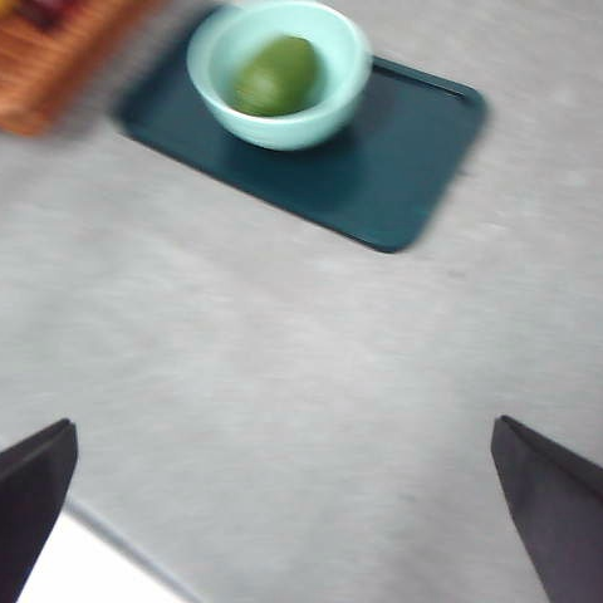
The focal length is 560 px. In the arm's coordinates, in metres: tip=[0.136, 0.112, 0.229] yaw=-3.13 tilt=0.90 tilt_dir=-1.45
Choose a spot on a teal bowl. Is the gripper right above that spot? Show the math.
Teal bowl: at (236, 32)
Spot straight below the gripper: (334, 549)
Error right in the picture: about -0.055 m
Error up in the picture: about 0.344 m
Picture right, in the arm's axes = (cos(yaw), sin(yaw)) = (cos(-3.13), sin(-3.13)) = (-1.000, -0.012)
Picture up, in the arm's axes = (-sin(yaw), cos(yaw)) = (0.012, -1.000)
Move = error right * picture right + error up * picture up = -0.055 * (-1.000, -0.012) + 0.344 * (0.012, -1.000) = (0.059, -0.343) m
Target = tip + move = (0.136, 0.112) + (0.059, -0.343) = (0.195, -0.231) m
Distance to move = sqrt(0.059^2 + (-0.343)^2) = 0.348 m
Lined up (within 0.02 m)? 0.348 >= 0.02, so no
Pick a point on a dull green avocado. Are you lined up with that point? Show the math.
Dull green avocado: at (275, 82)
Spot straight below the gripper: (334, 549)
Error right in the picture: about -0.027 m
Error up in the picture: about 0.291 m
Picture right, in the arm's axes = (cos(yaw), sin(yaw)) = (cos(-3.13), sin(-3.13)) = (-1.000, -0.012)
Picture up, in the arm's axes = (-sin(yaw), cos(yaw)) = (0.012, -1.000)
Move = error right * picture right + error up * picture up = -0.027 * (-1.000, -0.012) + 0.291 * (0.012, -1.000) = (0.030, -0.291) m
Target = tip + move = (0.136, 0.112) + (0.030, -0.291) = (0.166, -0.179) m
Distance to move = sqrt(0.030^2 + (-0.291)^2) = 0.293 m
Lined up (within 0.02 m)? 0.293 >= 0.02, so no
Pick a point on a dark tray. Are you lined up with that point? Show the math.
Dark tray: at (372, 182)
Spot straight below the gripper: (334, 549)
Error right in the picture: about 0.038 m
Error up in the picture: about 0.246 m
Picture right, in the arm's axes = (cos(yaw), sin(yaw)) = (cos(-3.13), sin(-3.13)) = (-1.000, -0.012)
Picture up, in the arm's axes = (-sin(yaw), cos(yaw)) = (0.012, -1.000)
Move = error right * picture right + error up * picture up = 0.038 * (-1.000, -0.012) + 0.246 * (0.012, -1.000) = (-0.035, -0.246) m
Target = tip + move = (0.136, 0.112) + (-0.035, -0.246) = (0.101, -0.134) m
Distance to move = sqrt((-0.035)^2 + (-0.246)^2) = 0.248 m
Lined up (within 0.02 m)? 0.248 >= 0.02, so no
